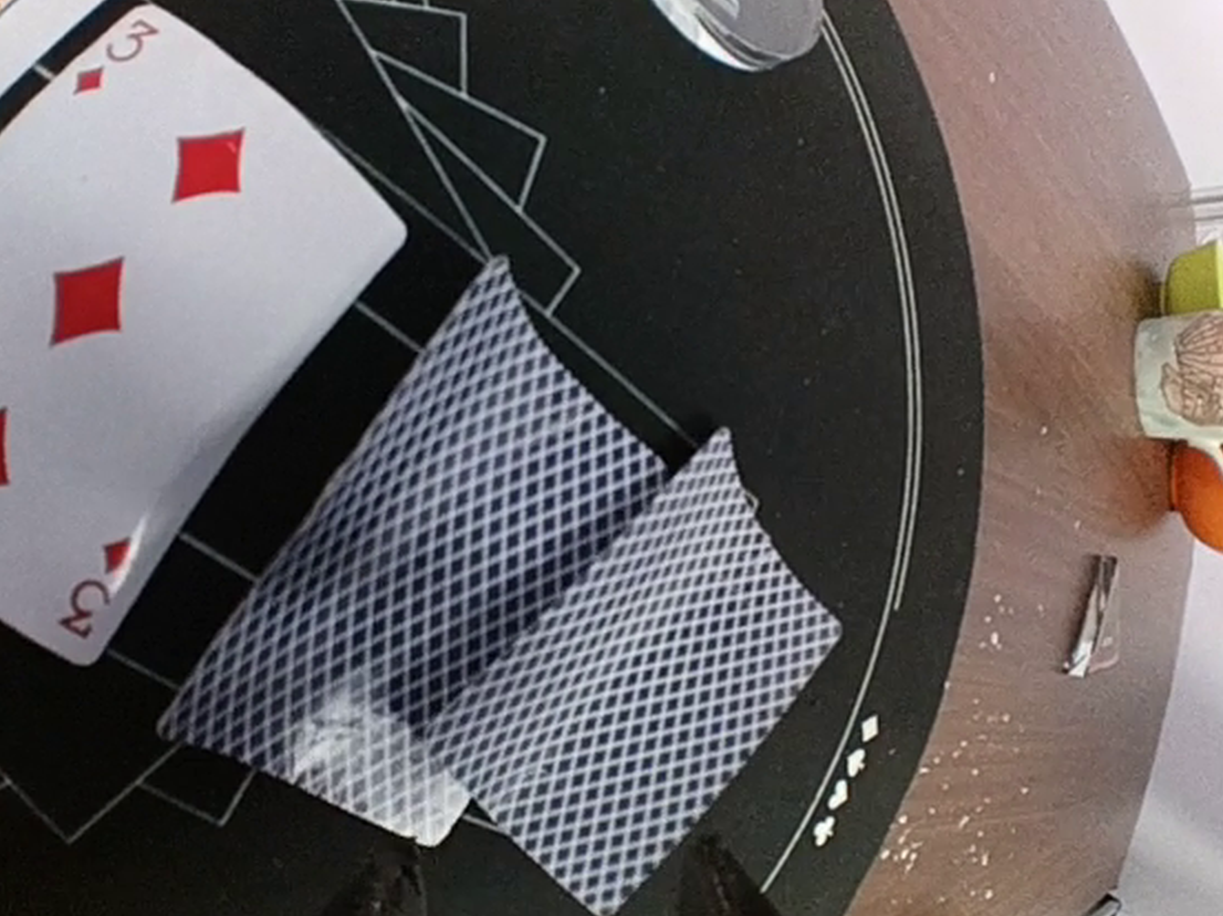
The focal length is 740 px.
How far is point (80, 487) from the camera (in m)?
0.09
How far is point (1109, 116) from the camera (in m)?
0.35
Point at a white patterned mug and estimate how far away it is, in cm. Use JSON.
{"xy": [1179, 352], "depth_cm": 31.9}
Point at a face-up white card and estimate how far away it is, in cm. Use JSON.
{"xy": [40, 388], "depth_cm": 8.5}
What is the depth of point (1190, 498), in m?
0.39
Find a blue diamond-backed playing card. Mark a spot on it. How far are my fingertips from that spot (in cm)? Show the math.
Where the fingertips would meet: at (552, 878), depth ≈ 9.3 cm
Blue diamond-backed playing card: at (492, 476), depth ≈ 12.5 cm
Ahead = object depth - fingertip depth = 12.5 - 9.3 = 3.2 cm
Right of the fingertips ≈ -1.0 cm
Down from the fingertips ≈ -5.6 cm
Straight-line distance = √(ahead² + right² + down²) = √(3.2² + (-1.0)² + (-5.6)²) = 6.5 cm
